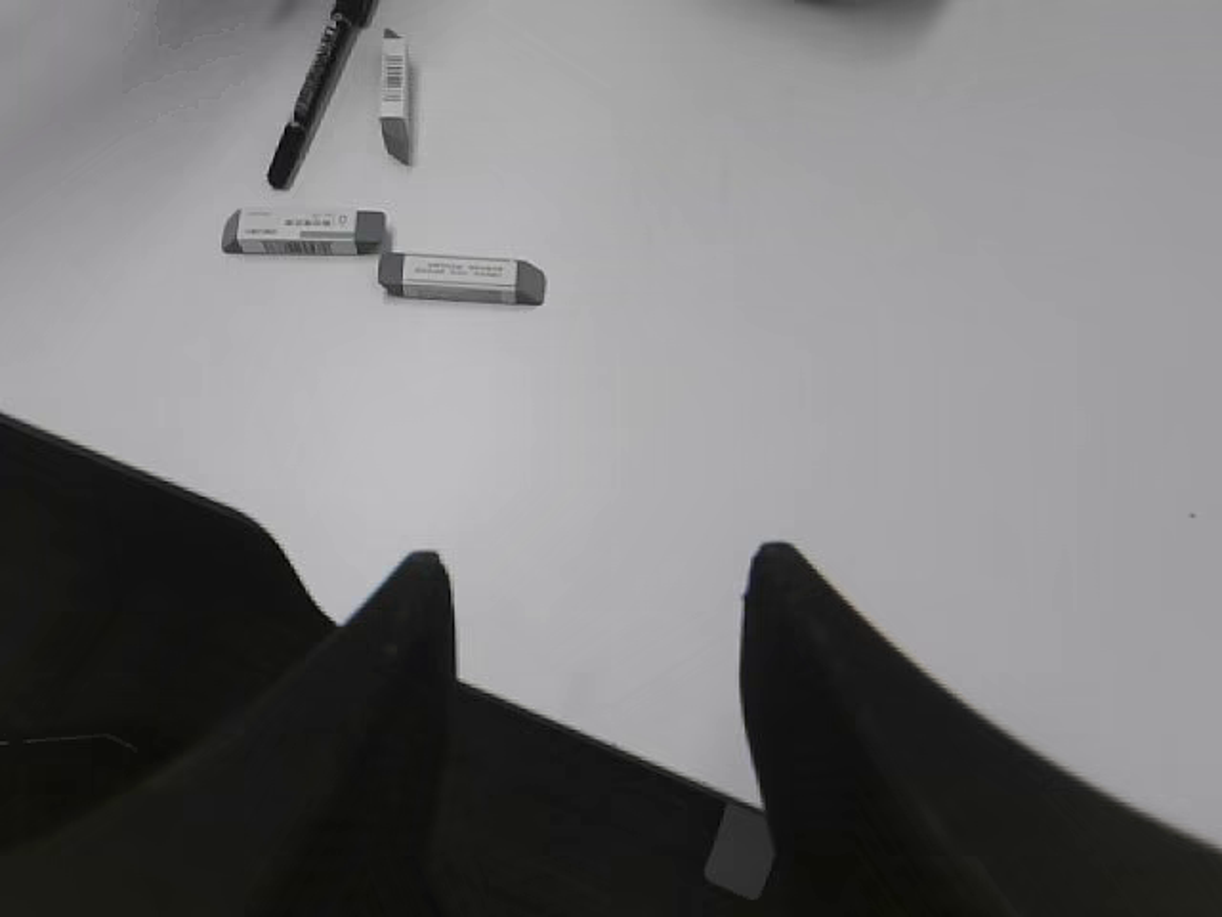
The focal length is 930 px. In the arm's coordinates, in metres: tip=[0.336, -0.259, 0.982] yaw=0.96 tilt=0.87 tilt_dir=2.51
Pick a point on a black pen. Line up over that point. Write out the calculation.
Black pen: at (308, 109)
Spot straight below the gripper: (569, 840)
Gap right in the image ~ -0.116 m
Gap up in the image ~ 0.263 m
Image right, in the arm's axes = (cos(yaw), sin(yaw)) = (cos(0.96), sin(0.96)) = (0.574, 0.819)
Image up, in the arm's axes = (-sin(yaw), cos(yaw)) = (-0.819, 0.574)
Move = gap right * image right + gap up * image up = -0.116 * (0.574, 0.819) + 0.263 * (-0.819, 0.574) = (-0.282, 0.056) m
Goal = tip + move = (0.336, -0.259) + (-0.282, 0.056) = (0.054, -0.203) m
Length of the move = sqrt((-0.282)**2 + 0.056**2) = 0.288 m
Already lined up (within 0.02 m)? 0.288 >= 0.02, so no
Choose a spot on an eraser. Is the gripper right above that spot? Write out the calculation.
Eraser: at (455, 277)
Spot straight below the gripper: (569, 840)
Gap right in the image ~ -0.050 m
Gap up in the image ~ 0.180 m
Image right, in the arm's axes = (cos(yaw), sin(yaw)) = (cos(0.96), sin(0.96)) = (0.574, 0.819)
Image up, in the arm's axes = (-sin(yaw), cos(yaw)) = (-0.819, 0.574)
Move = gap right * image right + gap up * image up = -0.050 * (0.574, 0.819) + 0.180 * (-0.819, 0.574) = (-0.176, 0.062) m
Goal = tip + move = (0.336, -0.259) + (-0.176, 0.062) = (0.160, -0.197) m
Length of the move = sqrt((-0.176)**2 + 0.062**2) = 0.187 m
Lined up (within 0.02 m)? 0.187 >= 0.02, so no
